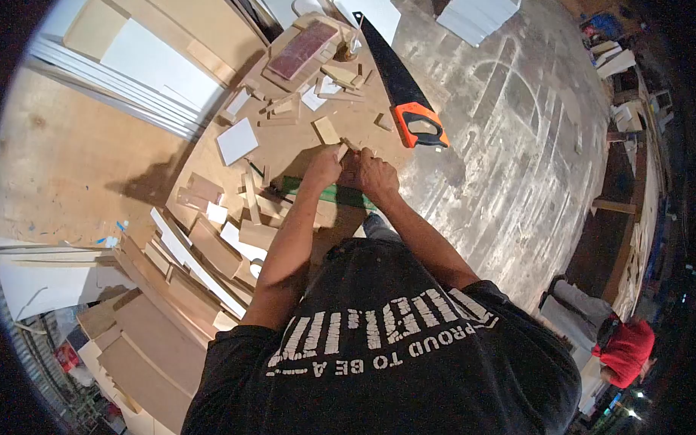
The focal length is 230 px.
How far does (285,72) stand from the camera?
1.753 ft

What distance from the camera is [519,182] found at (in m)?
1.516

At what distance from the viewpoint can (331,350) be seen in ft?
0.669

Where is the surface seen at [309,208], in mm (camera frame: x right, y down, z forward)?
(-73, -16, 434)

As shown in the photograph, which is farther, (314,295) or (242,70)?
(242,70)

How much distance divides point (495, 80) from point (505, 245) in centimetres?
135.3

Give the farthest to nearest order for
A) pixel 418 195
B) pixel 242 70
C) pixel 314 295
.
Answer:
pixel 418 195 → pixel 242 70 → pixel 314 295

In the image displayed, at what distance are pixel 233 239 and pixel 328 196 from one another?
283 mm

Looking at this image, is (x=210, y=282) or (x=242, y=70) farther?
(x=242, y=70)

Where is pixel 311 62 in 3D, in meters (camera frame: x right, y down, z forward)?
(-0.101, -0.426, 0.536)

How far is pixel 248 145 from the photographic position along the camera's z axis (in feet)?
1.759

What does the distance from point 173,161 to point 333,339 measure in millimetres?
1227

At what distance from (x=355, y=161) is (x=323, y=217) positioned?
167mm

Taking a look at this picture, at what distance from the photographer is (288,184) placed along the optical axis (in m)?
0.596

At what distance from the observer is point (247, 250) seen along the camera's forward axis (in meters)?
0.579

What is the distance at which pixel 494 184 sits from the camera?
4.909ft

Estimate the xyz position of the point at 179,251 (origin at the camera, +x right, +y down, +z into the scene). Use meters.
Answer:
(-0.508, 0.104, 0.563)

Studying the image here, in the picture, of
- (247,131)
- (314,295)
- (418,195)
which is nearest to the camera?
(314,295)

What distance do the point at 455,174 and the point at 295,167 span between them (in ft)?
4.116

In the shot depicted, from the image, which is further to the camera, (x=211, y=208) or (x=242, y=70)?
(x=242, y=70)

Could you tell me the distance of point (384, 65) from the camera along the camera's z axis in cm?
57.5

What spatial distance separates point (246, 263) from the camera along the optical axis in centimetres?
59.8

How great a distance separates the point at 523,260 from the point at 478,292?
1959 millimetres
